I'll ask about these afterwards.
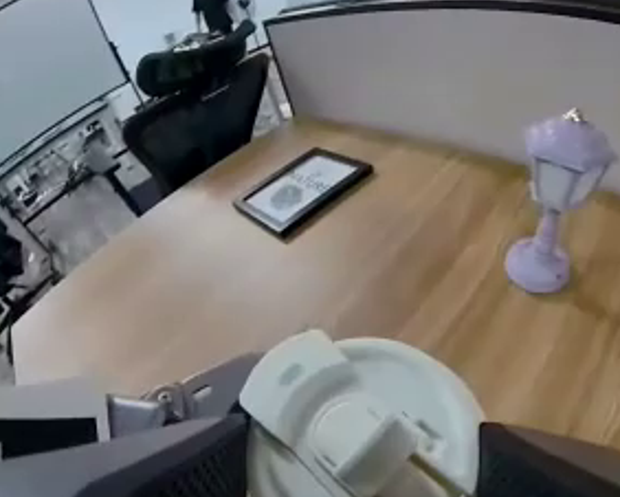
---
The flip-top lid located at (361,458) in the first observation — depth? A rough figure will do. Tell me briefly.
Roughly 3 inches.
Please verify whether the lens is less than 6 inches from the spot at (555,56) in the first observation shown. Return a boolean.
false
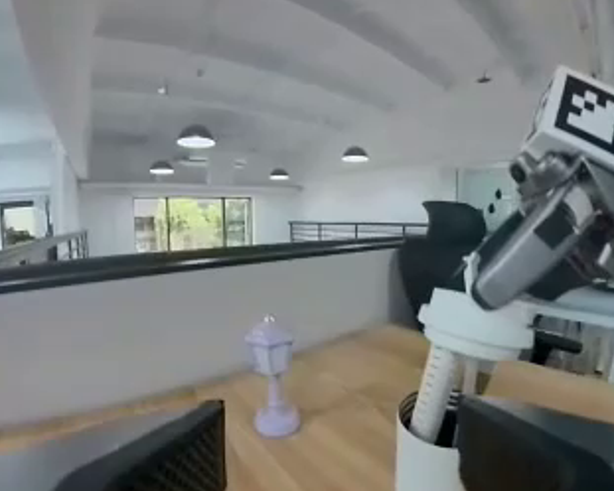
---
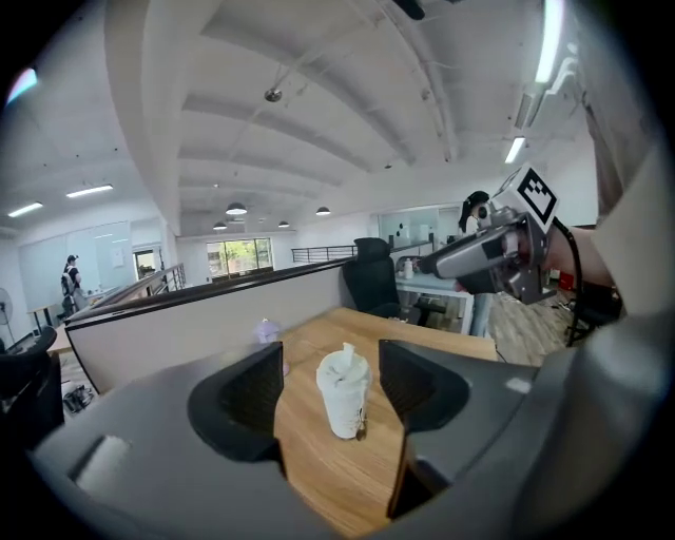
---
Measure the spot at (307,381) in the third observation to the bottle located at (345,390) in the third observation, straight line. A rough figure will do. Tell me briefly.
That's roughly 11 inches.
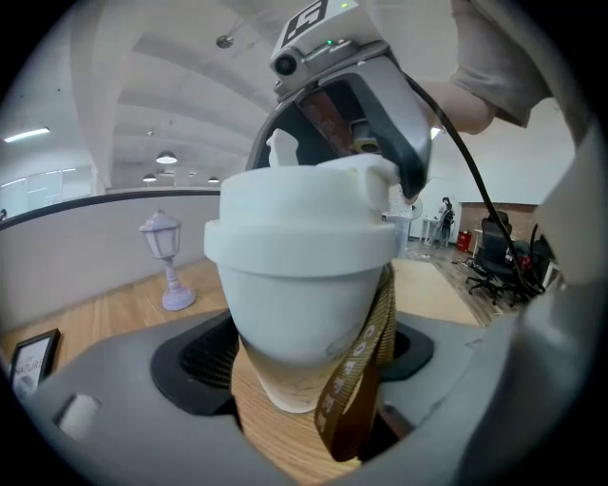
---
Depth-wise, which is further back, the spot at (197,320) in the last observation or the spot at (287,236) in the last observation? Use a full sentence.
The spot at (197,320) in the last observation sits farther back.
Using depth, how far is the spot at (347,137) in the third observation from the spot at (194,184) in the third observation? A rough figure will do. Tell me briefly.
Roughly 169 inches.
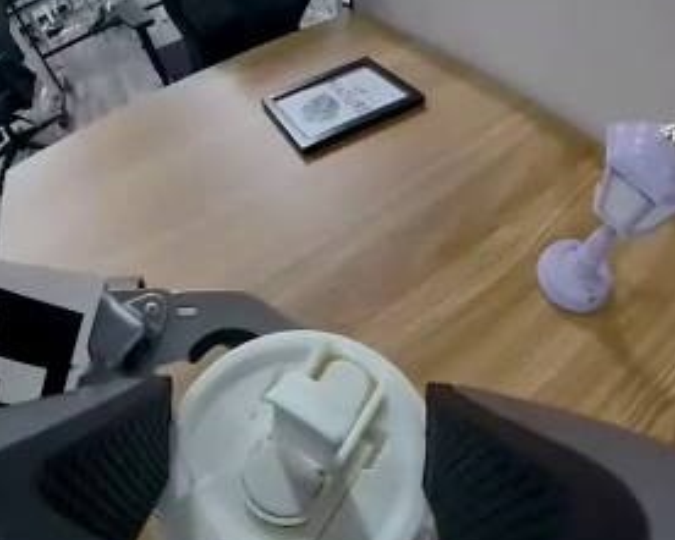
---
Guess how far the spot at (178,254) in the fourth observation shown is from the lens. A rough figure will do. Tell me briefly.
Looks like 16 inches.
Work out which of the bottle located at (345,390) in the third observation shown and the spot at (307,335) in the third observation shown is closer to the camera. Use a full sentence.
It looks like the bottle located at (345,390) in the third observation shown is nearer.
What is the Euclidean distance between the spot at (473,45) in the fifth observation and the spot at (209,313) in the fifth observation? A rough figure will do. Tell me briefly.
Around 23 inches, point to point.
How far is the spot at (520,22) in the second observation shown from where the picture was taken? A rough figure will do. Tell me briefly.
Somewhere near 104 inches.
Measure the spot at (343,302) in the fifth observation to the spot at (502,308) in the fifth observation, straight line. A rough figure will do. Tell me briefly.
About 6 inches, straight-line.
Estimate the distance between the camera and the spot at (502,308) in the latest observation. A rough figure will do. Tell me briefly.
14 inches, roughly.
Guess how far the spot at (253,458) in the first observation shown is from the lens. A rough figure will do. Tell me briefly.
It's about 4 inches away.
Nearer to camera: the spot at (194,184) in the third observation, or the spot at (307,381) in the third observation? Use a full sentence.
The closer one is the spot at (307,381) in the third observation.
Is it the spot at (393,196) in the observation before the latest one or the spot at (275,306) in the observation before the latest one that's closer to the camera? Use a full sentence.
The spot at (275,306) in the observation before the latest one is in front.
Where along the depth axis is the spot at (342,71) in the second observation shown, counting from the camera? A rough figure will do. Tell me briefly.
Estimated at 179 inches.
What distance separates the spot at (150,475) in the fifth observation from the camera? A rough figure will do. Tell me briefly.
Its depth is about 3 inches.
